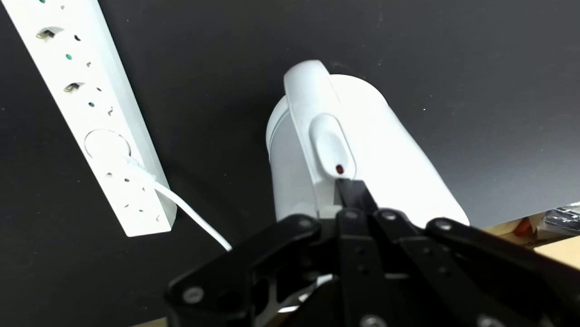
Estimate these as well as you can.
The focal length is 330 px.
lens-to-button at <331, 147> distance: 18 centimeters
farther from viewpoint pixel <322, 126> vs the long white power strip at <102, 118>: The long white power strip at <102, 118>
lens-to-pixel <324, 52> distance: 31 centimeters
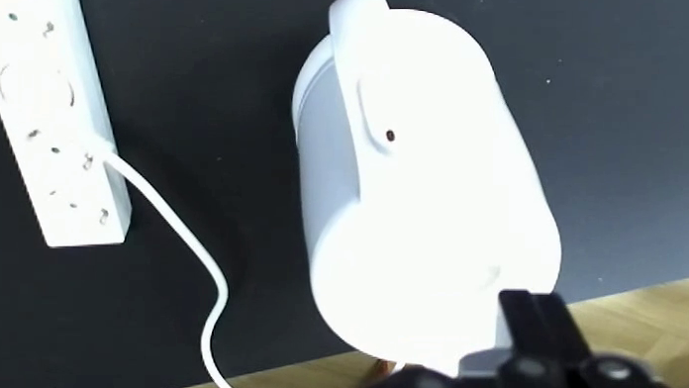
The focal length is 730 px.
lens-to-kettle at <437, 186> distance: 31 centimeters
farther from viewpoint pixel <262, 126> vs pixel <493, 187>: Pixel <262, 126>
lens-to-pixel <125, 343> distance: 60 centimeters
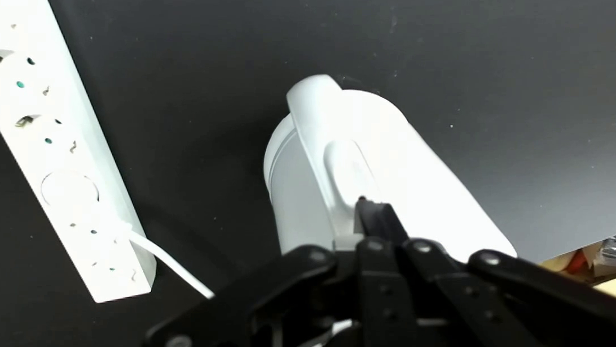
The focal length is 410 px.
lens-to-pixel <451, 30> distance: 33 centimeters
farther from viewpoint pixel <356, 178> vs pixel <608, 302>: Pixel <356, 178>
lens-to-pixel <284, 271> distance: 11 centimeters
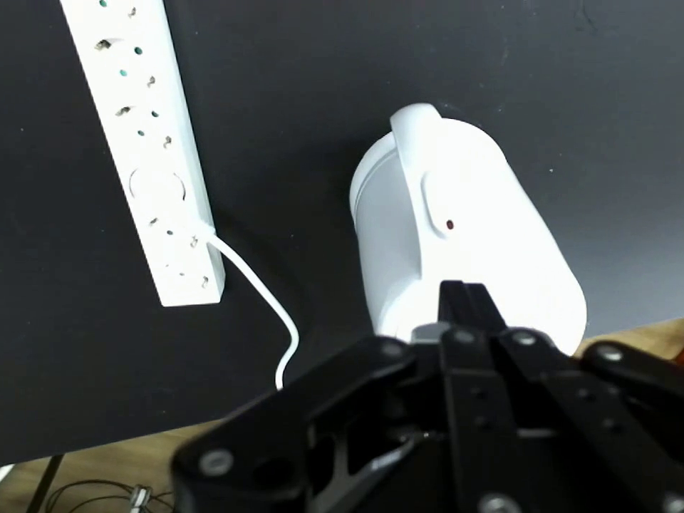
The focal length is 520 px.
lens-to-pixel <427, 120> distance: 29 centimeters
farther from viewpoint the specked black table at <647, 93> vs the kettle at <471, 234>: The specked black table
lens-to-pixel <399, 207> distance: 32 centimeters
